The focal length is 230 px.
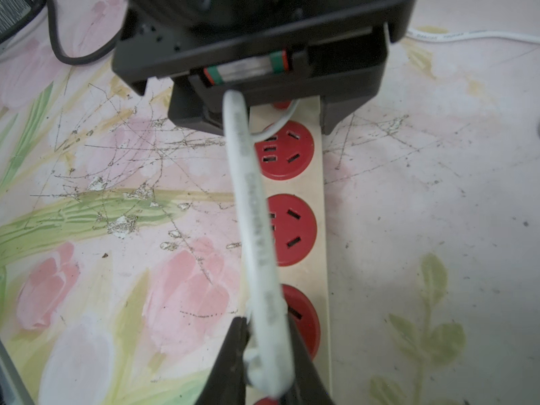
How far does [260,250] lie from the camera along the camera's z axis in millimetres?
69

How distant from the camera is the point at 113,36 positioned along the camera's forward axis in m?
0.250

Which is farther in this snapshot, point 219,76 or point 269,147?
point 269,147

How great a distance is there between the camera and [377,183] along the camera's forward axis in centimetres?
15.3

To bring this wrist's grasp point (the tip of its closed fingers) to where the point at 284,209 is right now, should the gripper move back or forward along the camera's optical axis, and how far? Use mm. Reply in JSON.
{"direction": "forward", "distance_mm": 31}

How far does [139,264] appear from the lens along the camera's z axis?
0.174m

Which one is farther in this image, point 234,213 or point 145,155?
point 145,155

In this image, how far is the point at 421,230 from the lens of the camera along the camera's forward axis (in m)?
0.141

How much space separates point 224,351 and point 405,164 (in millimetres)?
147

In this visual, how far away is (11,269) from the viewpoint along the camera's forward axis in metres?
0.198

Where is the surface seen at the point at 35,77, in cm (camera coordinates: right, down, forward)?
(-29.8, -14.9, 27.2)

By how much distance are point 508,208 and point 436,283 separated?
0.057 meters

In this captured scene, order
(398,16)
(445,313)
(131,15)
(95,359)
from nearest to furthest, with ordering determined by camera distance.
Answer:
(398,16)
(131,15)
(445,313)
(95,359)

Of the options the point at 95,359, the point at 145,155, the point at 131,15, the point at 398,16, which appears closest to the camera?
the point at 398,16

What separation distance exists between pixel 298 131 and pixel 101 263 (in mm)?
183

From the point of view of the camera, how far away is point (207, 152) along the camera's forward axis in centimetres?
18.8

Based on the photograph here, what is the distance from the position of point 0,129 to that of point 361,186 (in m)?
0.407

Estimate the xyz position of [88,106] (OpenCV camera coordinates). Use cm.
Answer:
(-19.7, -9.8, 23.6)

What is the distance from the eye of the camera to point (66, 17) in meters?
0.293

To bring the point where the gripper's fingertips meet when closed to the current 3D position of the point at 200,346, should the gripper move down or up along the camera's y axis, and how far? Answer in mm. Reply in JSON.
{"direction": "down", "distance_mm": 39}

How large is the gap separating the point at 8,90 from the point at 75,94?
12.5 centimetres

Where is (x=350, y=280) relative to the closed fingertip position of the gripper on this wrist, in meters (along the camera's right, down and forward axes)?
(0.053, -0.005, 0.045)

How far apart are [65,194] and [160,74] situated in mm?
207

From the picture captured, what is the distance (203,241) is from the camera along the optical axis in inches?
6.62

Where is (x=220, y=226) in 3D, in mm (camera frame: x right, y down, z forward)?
(-37, 17, 168)

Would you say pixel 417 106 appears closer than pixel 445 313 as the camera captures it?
No

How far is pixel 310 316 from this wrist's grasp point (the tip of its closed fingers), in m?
0.027
